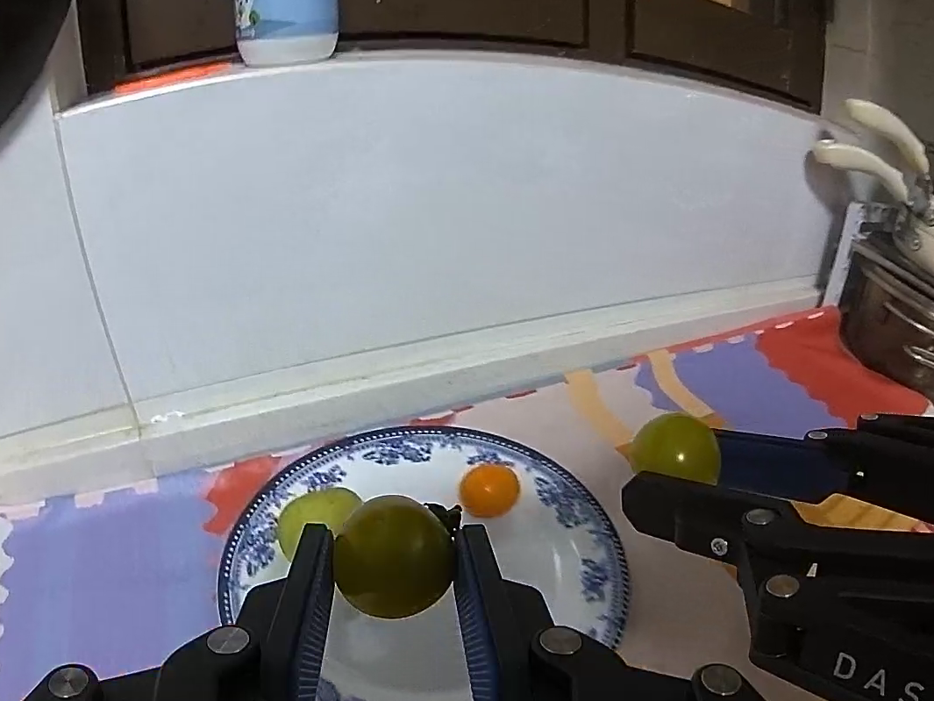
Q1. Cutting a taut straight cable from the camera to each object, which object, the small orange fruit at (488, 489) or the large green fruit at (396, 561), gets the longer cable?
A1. the small orange fruit

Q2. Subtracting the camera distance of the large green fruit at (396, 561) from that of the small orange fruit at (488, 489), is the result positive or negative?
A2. positive

